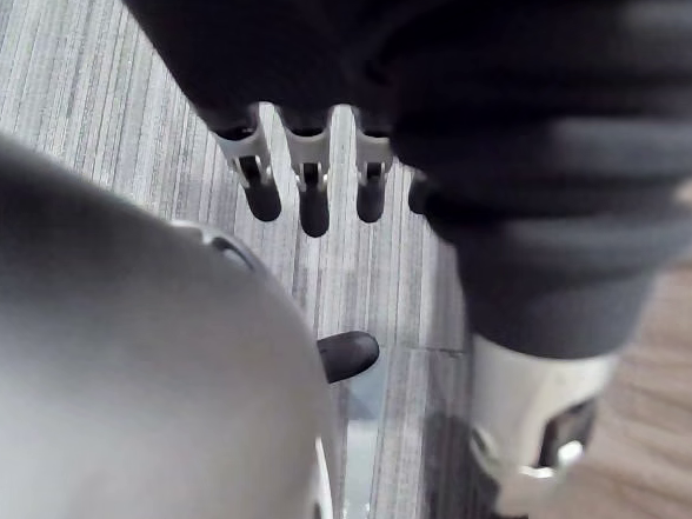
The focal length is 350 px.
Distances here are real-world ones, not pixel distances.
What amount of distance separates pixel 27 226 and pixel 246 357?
79mm

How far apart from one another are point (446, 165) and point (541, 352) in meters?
0.04

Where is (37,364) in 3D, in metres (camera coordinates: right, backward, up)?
(-0.070, -0.080, -0.024)

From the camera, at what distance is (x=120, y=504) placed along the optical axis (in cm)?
8.1

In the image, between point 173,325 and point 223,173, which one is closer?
point 173,325

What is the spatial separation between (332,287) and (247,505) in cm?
47.7

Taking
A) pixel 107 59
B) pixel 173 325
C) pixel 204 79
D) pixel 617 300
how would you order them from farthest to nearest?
pixel 107 59 > pixel 173 325 > pixel 204 79 > pixel 617 300

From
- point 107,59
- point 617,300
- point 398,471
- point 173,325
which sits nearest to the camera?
point 617,300

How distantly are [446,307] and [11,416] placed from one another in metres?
0.57

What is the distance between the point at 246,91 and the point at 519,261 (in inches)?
2.85

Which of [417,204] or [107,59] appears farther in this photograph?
[107,59]

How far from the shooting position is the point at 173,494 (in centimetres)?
9.3

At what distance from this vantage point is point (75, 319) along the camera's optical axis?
93 mm

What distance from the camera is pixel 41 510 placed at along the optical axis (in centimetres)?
7.0

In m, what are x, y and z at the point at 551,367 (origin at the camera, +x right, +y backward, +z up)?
(0.041, -0.070, -0.022)

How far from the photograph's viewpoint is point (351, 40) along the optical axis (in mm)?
59

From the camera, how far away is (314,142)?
0.15 m

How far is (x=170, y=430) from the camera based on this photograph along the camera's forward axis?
100 millimetres

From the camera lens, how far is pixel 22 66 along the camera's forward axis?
2.136 feet

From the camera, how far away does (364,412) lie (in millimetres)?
552

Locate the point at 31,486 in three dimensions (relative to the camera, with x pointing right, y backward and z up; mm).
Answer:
(-64, -70, -46)

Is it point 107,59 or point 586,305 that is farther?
point 107,59
